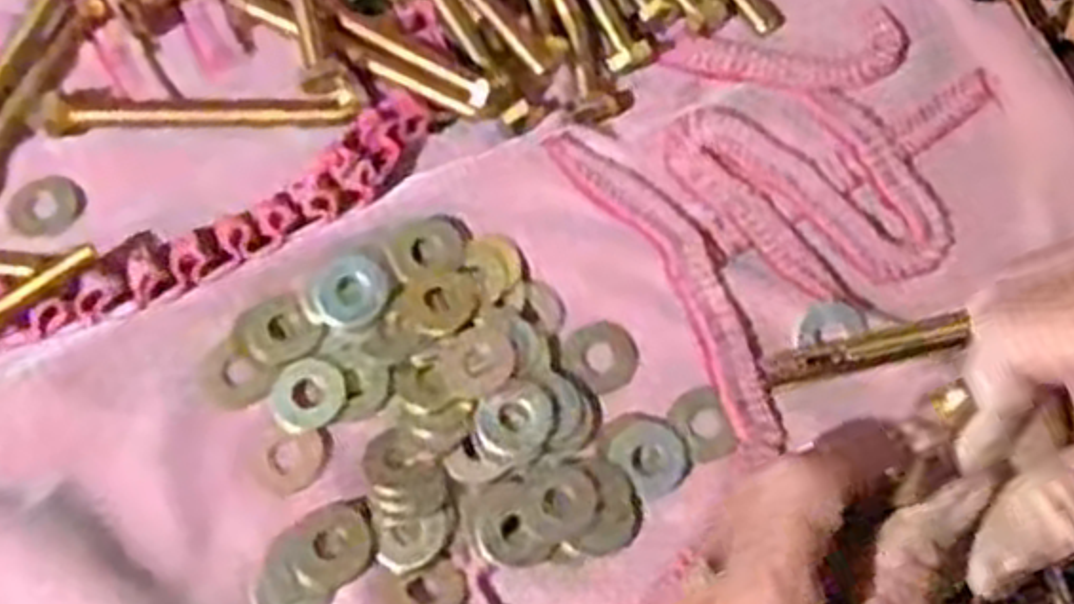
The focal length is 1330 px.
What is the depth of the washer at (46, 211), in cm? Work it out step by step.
Edge pixels: (5, 208), (86, 207)
Physical size ≈ 2.8 cm
Size in pixels = sqrt((86 - 5)^2 + (208 - 207)^2) = 81 px
Depth = focal length * physical size / size in pixels = 1330 * 2.8 / 81 = 46.0 cm
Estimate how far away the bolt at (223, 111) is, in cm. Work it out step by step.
Edge pixels: (42, 115), (364, 105)
Physical size ≈ 11.7 cm
Size in pixels = sqrt((364 - 42)^2 + (115 - 105)^2) = 322 px
Depth = focal length * physical size / size in pixels = 1330 * 11.7 / 322 = 48.3 cm
